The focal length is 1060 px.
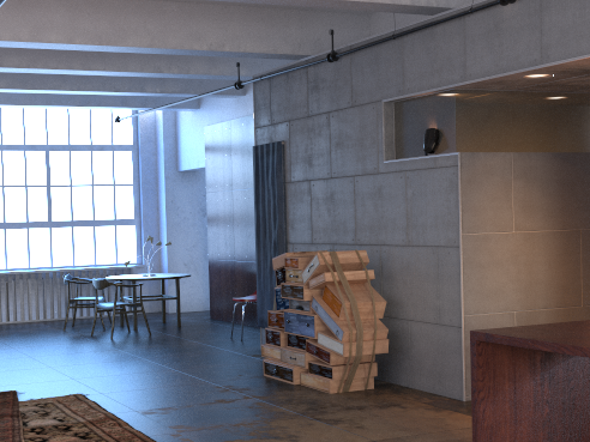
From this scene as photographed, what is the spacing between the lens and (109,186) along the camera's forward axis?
1880cm

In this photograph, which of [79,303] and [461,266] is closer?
[461,266]

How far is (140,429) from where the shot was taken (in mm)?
8294

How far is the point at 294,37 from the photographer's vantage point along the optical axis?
12058mm

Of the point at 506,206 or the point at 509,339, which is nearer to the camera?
the point at 509,339

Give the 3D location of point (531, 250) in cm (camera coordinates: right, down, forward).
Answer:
(211, 27, 940)

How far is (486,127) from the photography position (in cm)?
943

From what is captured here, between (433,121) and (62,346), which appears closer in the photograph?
(433,121)

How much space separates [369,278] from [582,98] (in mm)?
2592

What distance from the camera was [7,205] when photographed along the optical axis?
18046 millimetres

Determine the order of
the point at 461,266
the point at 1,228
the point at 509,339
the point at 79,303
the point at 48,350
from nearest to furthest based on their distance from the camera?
1. the point at 509,339
2. the point at 461,266
3. the point at 48,350
4. the point at 79,303
5. the point at 1,228

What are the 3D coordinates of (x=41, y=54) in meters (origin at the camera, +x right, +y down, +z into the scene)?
(-2.99, -1.96, 12.67)

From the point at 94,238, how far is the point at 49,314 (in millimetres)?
1565

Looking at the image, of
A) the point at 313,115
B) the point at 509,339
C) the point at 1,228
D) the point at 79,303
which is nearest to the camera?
the point at 509,339

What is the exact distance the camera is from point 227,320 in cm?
1678

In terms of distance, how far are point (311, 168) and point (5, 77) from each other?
5.12 m

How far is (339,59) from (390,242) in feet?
6.86

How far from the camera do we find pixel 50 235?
18337mm

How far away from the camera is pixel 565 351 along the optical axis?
521 centimetres

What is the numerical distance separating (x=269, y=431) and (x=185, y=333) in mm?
7345

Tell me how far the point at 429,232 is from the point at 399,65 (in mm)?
1621

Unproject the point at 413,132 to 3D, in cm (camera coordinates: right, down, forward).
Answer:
(110, -83, 992)

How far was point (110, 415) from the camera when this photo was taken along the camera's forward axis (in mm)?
8786
